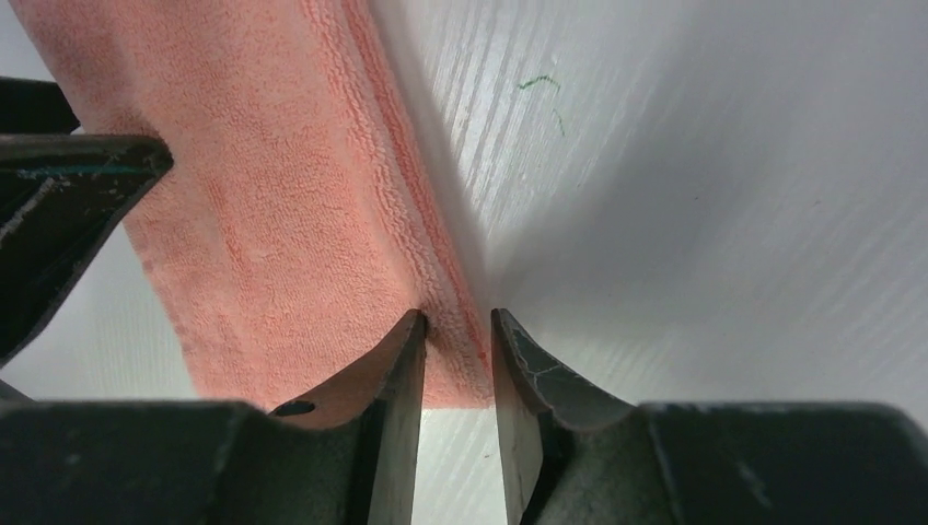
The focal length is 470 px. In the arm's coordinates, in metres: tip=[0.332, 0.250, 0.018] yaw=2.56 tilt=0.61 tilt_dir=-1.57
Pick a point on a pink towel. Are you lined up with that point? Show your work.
Pink towel: pixel (288, 234)
Where the gripper would land if lowered straight down: (456, 317)
Gap right in the picture ≈ -0.058 m
Gap up in the picture ≈ 0.021 m
Picture right, in the arm's axes = (cos(yaw), sin(yaw)) = (cos(2.56), sin(2.56)) = (-0.836, 0.549)
Picture up, in the arm's axes = (-sin(yaw), cos(yaw)) = (-0.549, -0.836)
Move = gap right * picture right + gap up * picture up = -0.058 * (-0.836, 0.549) + 0.021 * (-0.549, -0.836) = (0.037, -0.049) m
New position = tip + move = (0.332, 0.250) + (0.037, -0.049) = (0.369, 0.201) m
Length of the move = sqrt(0.037^2 + (-0.049)^2) = 0.061 m
Lined up (within 0.02 m)? 0.061 >= 0.02, so no
